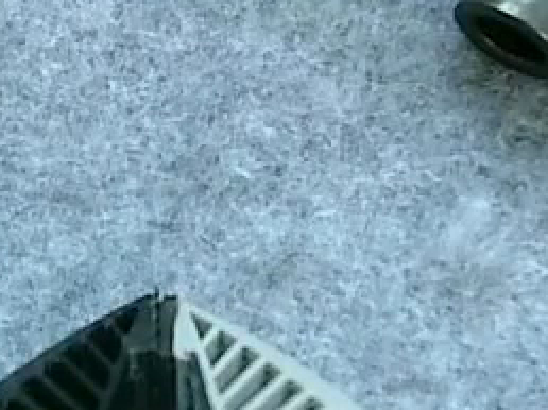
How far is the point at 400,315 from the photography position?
0.136 metres

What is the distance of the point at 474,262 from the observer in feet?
0.448

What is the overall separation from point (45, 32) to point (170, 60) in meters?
0.019

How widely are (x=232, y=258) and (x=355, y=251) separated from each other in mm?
17

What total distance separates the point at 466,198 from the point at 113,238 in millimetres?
50

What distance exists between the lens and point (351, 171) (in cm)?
13.8

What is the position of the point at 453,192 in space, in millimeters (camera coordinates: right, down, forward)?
(25, -2, 137)

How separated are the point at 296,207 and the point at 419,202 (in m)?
0.017

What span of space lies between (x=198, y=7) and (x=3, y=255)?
0.046 meters

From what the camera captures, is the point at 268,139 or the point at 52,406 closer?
the point at 52,406

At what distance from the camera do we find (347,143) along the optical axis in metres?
0.138

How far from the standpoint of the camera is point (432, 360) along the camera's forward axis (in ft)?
0.443

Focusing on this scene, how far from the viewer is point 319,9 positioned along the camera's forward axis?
0.459ft

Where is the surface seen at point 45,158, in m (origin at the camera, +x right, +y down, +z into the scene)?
(-0.033, -0.007, 0.137)

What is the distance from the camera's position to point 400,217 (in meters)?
0.137

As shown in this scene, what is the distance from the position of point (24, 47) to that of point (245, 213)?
0.041m

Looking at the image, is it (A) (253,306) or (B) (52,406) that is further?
(A) (253,306)

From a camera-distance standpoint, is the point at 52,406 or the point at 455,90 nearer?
the point at 52,406

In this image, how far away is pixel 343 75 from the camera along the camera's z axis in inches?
5.47

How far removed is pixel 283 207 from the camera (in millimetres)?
137

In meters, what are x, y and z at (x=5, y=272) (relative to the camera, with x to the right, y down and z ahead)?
(-0.039, 0.010, 0.136)
